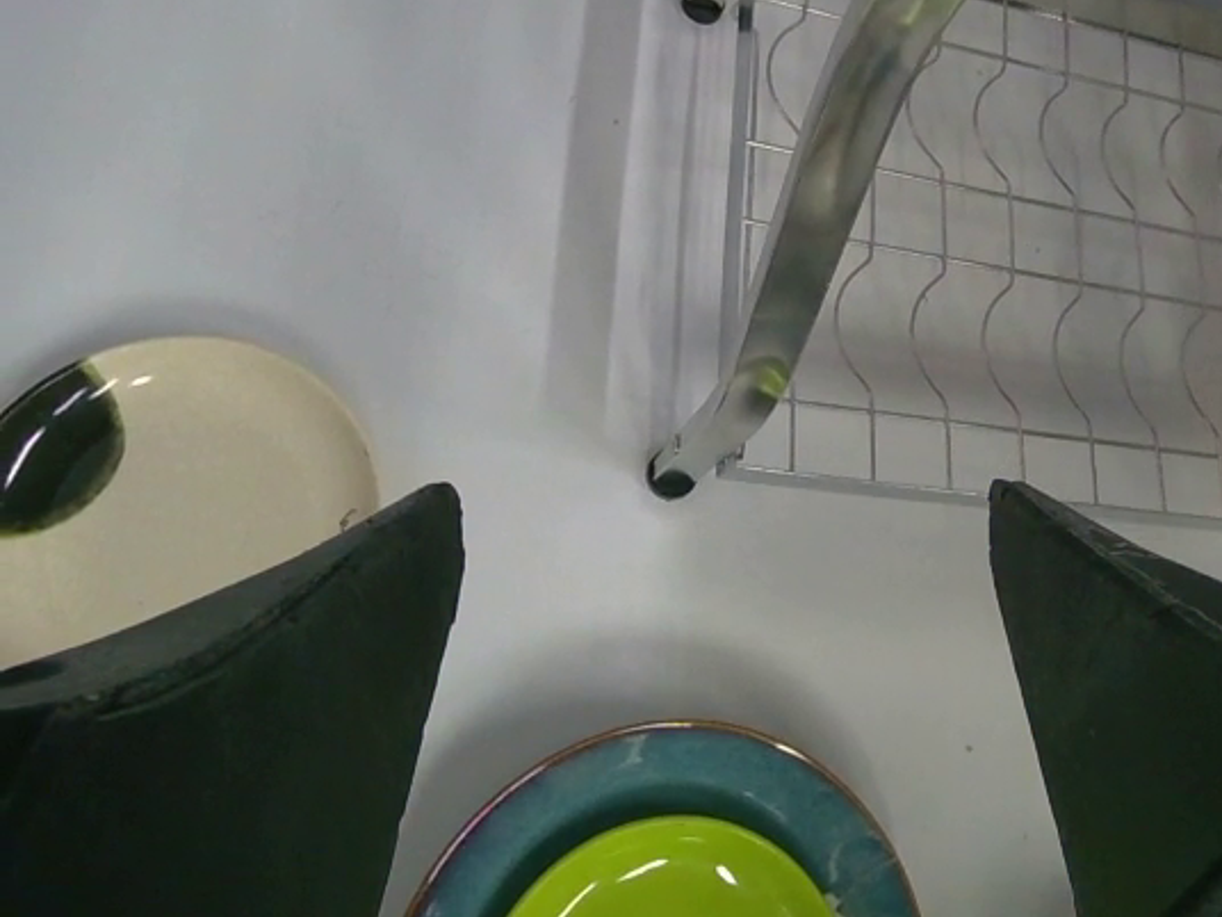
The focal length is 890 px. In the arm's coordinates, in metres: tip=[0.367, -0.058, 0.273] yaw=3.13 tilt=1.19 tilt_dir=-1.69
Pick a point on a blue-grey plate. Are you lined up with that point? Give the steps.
Blue-grey plate: at (650, 769)
Going straight down, the gripper lands at: (578, 605)
Gap right in the image ≈ 0.030 m
Gap up in the image ≈ -0.067 m
Image right, in the arm's axes = (cos(yaw), sin(yaw)) = (cos(3.13), sin(3.13)) = (-1.000, 0.012)
Image up, in the arm's axes = (-sin(yaw), cos(yaw)) = (-0.012, -1.000)
Move = gap right * image right + gap up * image up = 0.030 * (-1.000, 0.012) + (-0.067) * (-0.012, -1.000) = (-0.029, 0.067) m
Target = tip + move = (0.367, -0.058) + (-0.029, 0.067) = (0.338, 0.009) m
Distance to move = sqrt((-0.029)^2 + 0.067^2) = 0.073 m
Lined up (within 0.02 m)? 0.073 >= 0.02, so no
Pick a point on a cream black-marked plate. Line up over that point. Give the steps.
Cream black-marked plate: at (169, 466)
Going straight down, the gripper lands at: (578, 605)
Gap right in the image ≈ -0.170 m
Gap up in the image ≈ 0.052 m
Image right, in the arm's axes = (cos(yaw), sin(yaw)) = (cos(3.13), sin(3.13)) = (-1.000, 0.012)
Image up, in the arm's axes = (-sin(yaw), cos(yaw)) = (-0.012, -1.000)
Move = gap right * image right + gap up * image up = -0.170 * (-1.000, 0.012) + 0.052 * (-0.012, -1.000) = (0.169, -0.054) m
Target = tip + move = (0.367, -0.058) + (0.169, -0.054) = (0.536, -0.112) m
Distance to move = sqrt(0.169^2 + (-0.054)^2) = 0.177 m
Lined up before moving (within 0.02 m)? 0.177 >= 0.02, so no
